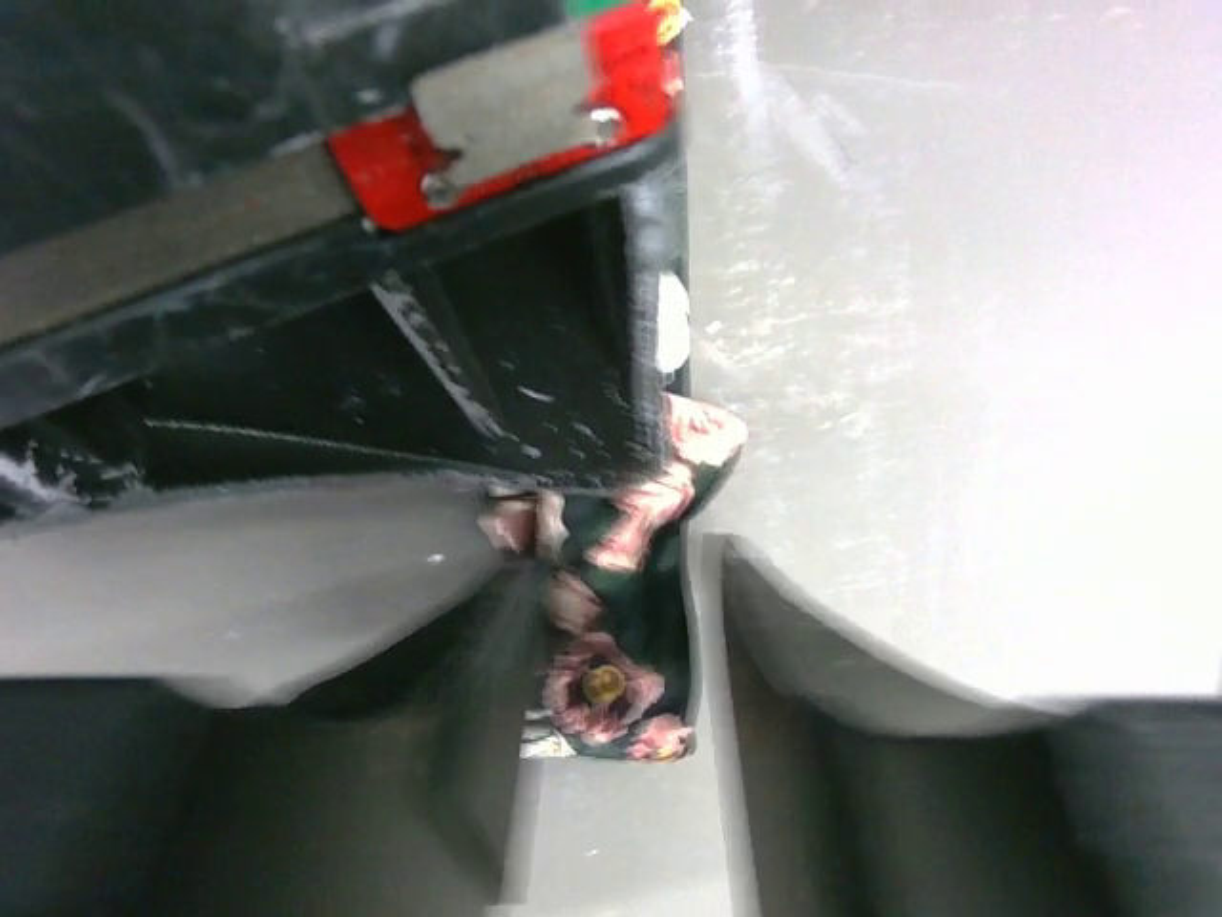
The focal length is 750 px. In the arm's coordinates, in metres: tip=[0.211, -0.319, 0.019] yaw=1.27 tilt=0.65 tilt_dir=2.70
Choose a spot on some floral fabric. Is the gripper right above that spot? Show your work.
Floral fabric: at (617, 673)
Going straight down, the gripper lands at: (625, 555)
Gap right in the picture ≈ -0.002 m
Gap up in the picture ≈ -0.024 m
Picture right, in the arm's axes = (cos(yaw), sin(yaw)) = (cos(1.27), sin(1.27)) = (0.296, 0.955)
Picture up, in the arm's axes = (-sin(yaw), cos(yaw)) = (-0.955, 0.296)
Move = gap right × picture right + gap up × picture up = -0.002 × (0.296, 0.955) + (-0.024) × (-0.955, 0.296) = (0.022, -0.009) m
Target = tip + move = (0.211, -0.319) + (0.022, -0.009) = (0.233, -0.328) m
Distance to move = √(0.022² + (-0.009)²) = 0.024 m
Lined up (within 0.02 m)? 0.024 ≥ 0.02, so no
